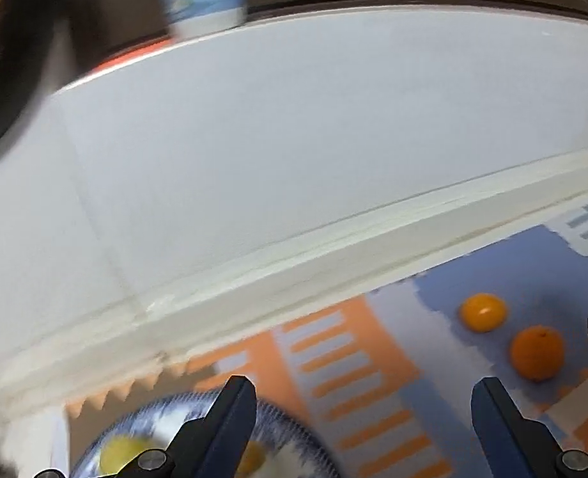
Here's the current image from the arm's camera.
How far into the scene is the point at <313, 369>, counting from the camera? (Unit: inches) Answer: It's 11.5in away.
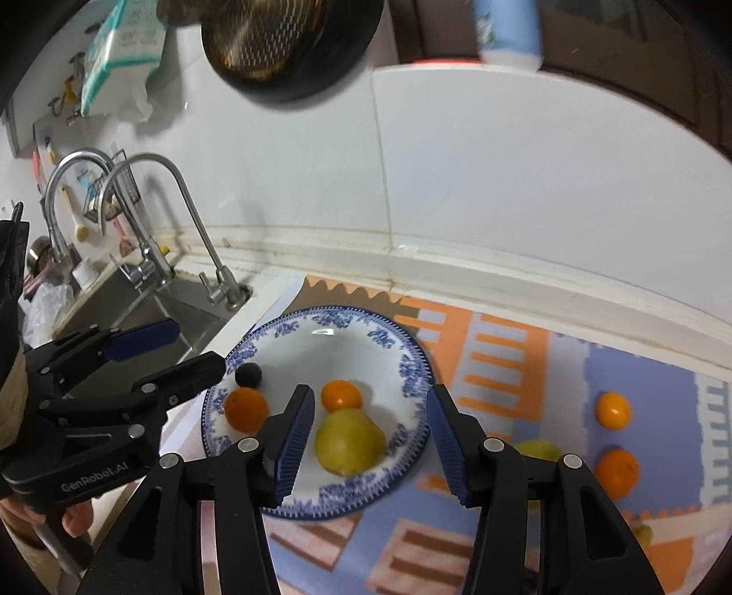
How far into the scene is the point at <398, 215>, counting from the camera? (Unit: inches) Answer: It's 11.5in away.
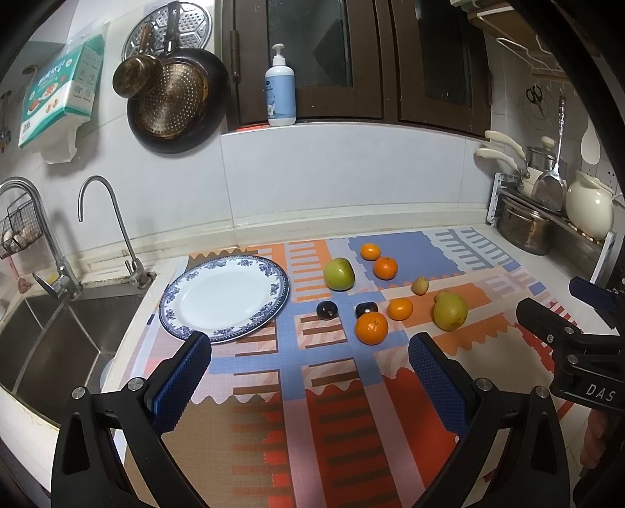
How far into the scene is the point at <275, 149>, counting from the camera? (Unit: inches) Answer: It's 17.1in away.
